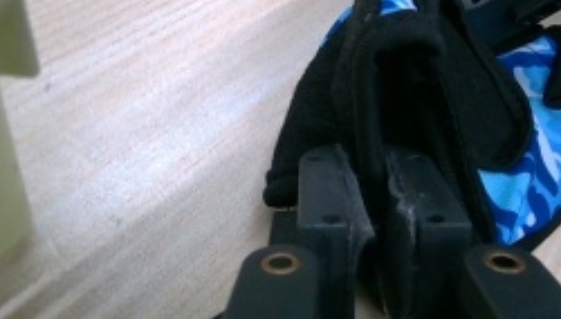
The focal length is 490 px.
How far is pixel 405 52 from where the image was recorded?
8.7 centimetres

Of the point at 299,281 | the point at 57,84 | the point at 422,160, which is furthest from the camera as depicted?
the point at 57,84

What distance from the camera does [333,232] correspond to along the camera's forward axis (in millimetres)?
73

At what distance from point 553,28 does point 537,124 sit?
0.048m

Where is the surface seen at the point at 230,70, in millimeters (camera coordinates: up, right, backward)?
(24, -13, -132)

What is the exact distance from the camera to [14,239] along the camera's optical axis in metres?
0.095

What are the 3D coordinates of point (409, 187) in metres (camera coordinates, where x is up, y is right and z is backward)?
(-0.005, 0.022, -0.081)

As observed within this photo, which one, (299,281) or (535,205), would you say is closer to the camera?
(299,281)

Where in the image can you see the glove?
(541, 126)

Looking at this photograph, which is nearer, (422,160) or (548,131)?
(422,160)

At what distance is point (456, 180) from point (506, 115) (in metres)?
0.033

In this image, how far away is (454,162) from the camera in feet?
0.301

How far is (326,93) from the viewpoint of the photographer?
0.100m

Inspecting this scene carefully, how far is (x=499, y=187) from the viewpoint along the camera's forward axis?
0.331 ft

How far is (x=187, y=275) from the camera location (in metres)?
0.107

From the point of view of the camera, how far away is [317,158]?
96 millimetres

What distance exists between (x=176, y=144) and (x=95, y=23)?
3.8 cm

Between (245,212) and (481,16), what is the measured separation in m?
0.083
